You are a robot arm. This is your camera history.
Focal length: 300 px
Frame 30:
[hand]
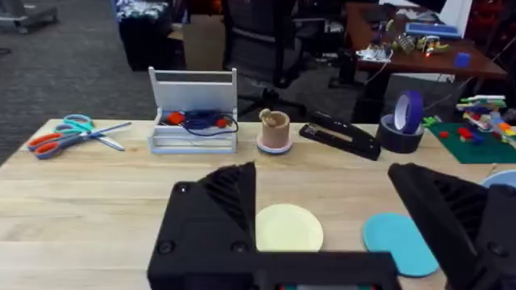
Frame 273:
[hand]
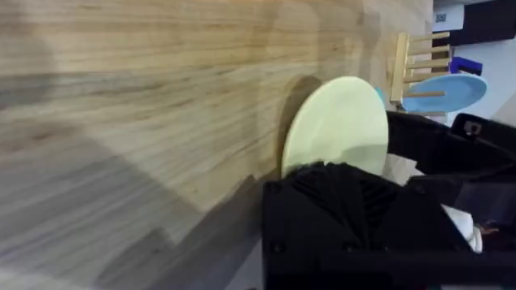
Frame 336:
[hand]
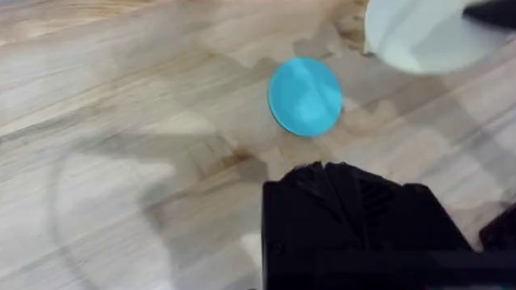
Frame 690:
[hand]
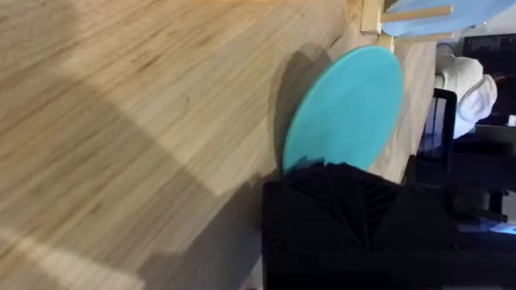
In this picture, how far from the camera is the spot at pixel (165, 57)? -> 0.4 feet
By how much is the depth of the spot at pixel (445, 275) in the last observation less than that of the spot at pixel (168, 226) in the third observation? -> 0.9 feet
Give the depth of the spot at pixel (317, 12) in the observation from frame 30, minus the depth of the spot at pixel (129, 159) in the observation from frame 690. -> 11.2 feet
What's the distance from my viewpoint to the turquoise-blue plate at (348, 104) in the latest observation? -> 0.6 feet
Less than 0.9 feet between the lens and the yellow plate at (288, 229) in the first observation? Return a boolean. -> false
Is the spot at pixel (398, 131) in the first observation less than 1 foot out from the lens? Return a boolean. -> false
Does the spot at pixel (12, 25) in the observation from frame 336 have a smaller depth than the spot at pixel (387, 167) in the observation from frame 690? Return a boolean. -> true
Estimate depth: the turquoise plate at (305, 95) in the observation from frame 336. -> 1.4 feet
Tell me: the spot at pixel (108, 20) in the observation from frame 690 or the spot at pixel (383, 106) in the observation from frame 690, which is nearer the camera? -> the spot at pixel (108, 20) in the observation from frame 690
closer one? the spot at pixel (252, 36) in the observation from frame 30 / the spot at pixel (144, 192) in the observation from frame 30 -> the spot at pixel (144, 192) in the observation from frame 30
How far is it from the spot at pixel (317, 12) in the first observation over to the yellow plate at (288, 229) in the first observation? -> 11.6 feet
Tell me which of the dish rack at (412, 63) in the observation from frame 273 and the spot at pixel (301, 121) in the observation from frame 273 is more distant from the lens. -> the dish rack at (412, 63) in the observation from frame 273
